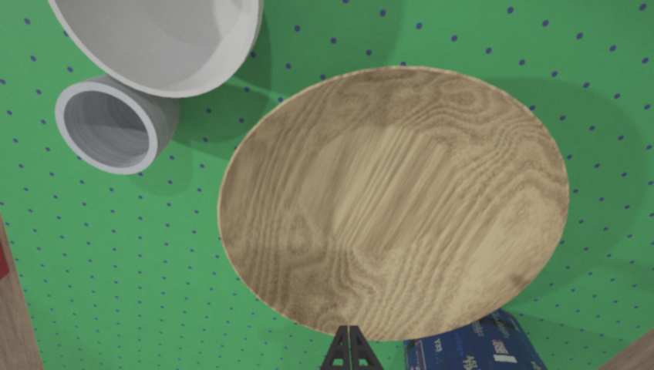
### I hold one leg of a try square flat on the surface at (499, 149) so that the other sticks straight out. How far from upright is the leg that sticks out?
roughly 42 degrees

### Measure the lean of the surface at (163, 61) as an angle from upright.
roughly 24 degrees

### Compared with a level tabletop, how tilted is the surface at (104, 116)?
roughly 80 degrees

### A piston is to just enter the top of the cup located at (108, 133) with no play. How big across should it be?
roughly 0.039 meters

